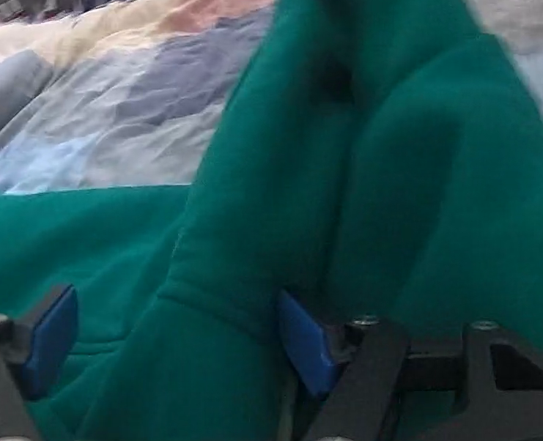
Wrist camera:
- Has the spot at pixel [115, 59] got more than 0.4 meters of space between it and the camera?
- Yep.
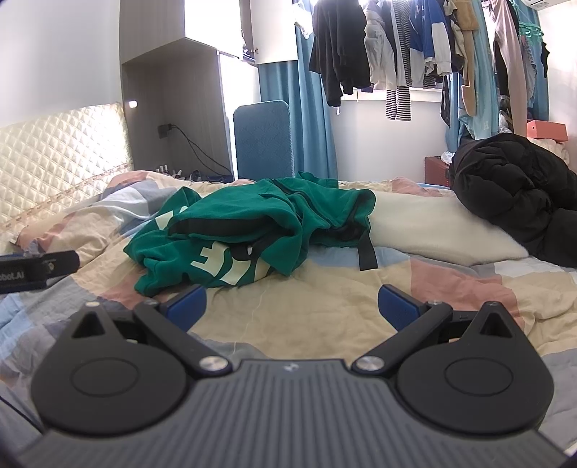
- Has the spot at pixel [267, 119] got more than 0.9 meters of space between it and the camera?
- Yep.
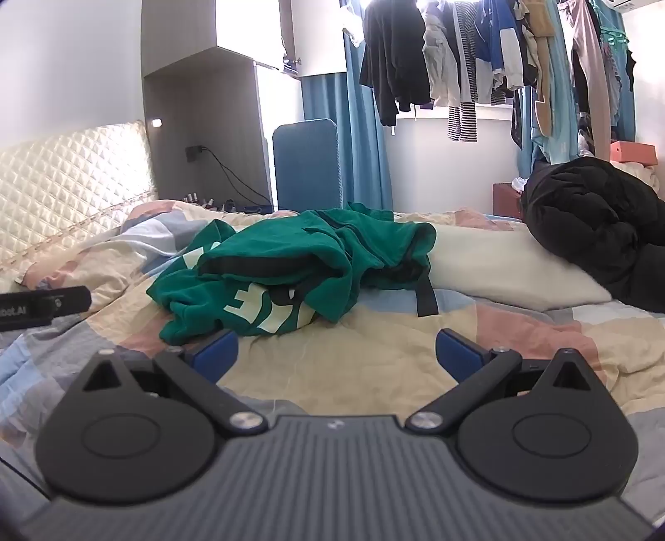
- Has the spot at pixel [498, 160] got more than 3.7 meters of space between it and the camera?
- Nope.
